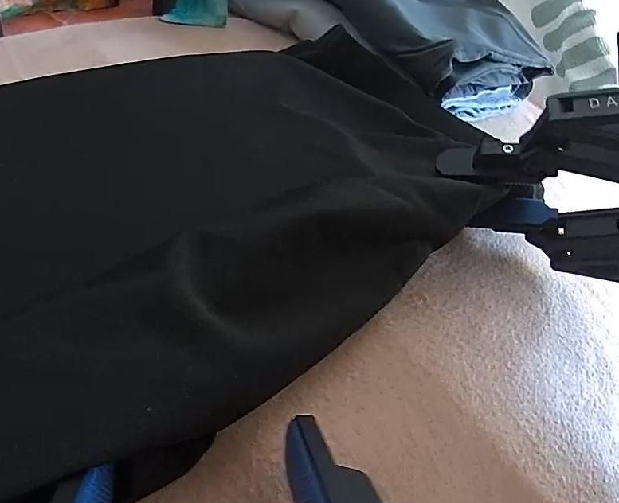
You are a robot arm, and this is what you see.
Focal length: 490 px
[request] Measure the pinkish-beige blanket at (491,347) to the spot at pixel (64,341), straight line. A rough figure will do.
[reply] 16 cm.
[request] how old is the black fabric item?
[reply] Can't tell its age from a photo.
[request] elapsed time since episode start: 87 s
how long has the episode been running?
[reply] 87 s
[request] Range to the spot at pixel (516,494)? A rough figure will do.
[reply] 14 cm.
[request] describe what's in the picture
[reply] A black piece of clothing or cloth is spread over a light beige textured surface with black gripper jaws at its right end, and a stack of folded grey and blue fabric sits behind it.
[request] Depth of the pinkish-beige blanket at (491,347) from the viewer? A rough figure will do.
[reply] 20 cm.
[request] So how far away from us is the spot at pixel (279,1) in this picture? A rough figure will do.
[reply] 41 cm.
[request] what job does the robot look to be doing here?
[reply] folding or handling laundry
